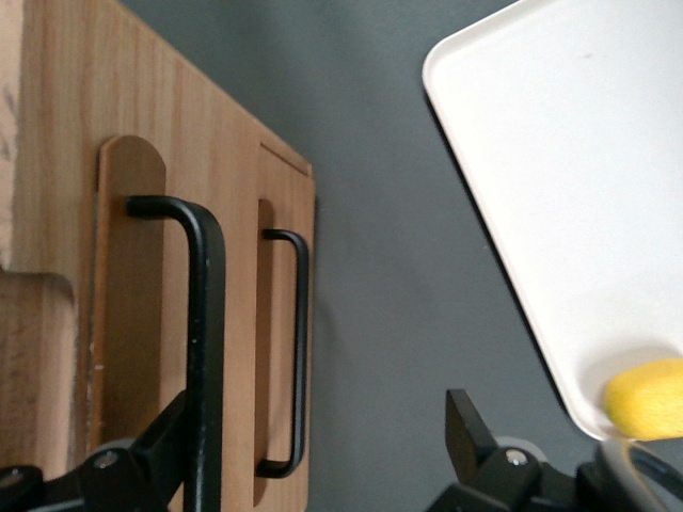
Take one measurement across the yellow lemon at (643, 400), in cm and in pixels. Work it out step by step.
Actual size ≈ 5.5 cm
Opposite edges: (643, 365), (643, 440)
Size in the image = 440 − 365 = 75 px
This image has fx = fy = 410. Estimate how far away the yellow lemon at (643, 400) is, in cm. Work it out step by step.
Distance from the camera = focal length × actual size ÷ size in the image = 410 × 5.5 ÷ 75 = 30.1 cm
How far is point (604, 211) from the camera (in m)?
0.35
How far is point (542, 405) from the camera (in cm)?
35.9
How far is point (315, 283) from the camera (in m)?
0.41
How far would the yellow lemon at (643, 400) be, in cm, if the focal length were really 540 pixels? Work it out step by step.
Distance from the camera = focal length × actual size ÷ size in the image = 540 × 5.5 ÷ 75 = 39.6 cm
